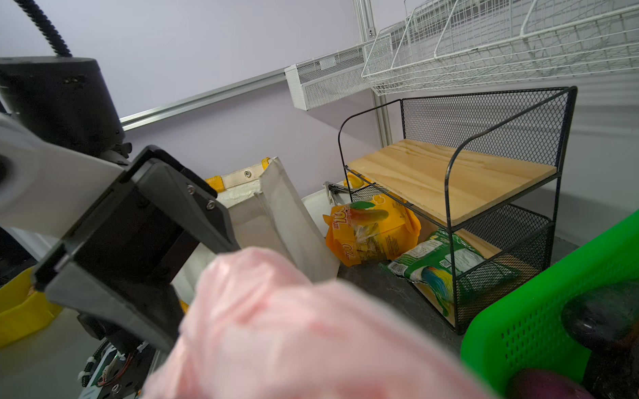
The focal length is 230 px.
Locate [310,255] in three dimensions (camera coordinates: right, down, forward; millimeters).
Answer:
(-14, 90, 397)

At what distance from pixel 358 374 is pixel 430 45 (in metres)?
0.626

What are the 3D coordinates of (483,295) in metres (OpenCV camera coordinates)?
(0.214, 0.117, 0.302)

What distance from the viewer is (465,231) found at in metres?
0.432

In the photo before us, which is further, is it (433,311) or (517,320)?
(433,311)

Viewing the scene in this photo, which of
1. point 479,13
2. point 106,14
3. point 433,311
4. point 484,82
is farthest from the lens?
point 106,14

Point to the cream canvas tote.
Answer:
[273, 206]

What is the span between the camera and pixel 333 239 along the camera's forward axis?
44.0 cm

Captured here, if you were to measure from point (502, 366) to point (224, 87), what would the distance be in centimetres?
72.7

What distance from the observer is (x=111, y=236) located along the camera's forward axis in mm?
135

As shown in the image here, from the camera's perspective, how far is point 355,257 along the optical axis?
0.439m

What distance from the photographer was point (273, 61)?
65.1 centimetres

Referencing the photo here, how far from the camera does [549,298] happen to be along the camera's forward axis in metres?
0.228

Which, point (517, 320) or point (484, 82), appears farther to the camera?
point (484, 82)

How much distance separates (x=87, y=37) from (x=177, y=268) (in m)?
0.686

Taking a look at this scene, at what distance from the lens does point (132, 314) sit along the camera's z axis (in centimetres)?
11.8

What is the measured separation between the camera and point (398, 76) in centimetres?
43.0

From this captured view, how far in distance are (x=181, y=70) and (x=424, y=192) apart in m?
0.659
